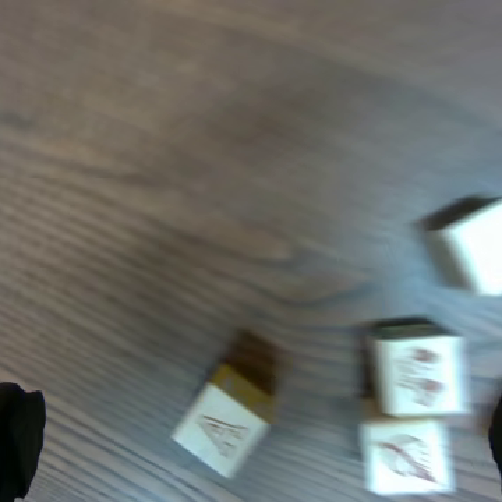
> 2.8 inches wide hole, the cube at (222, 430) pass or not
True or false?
True.
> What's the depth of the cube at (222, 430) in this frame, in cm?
19.0 centimeters.
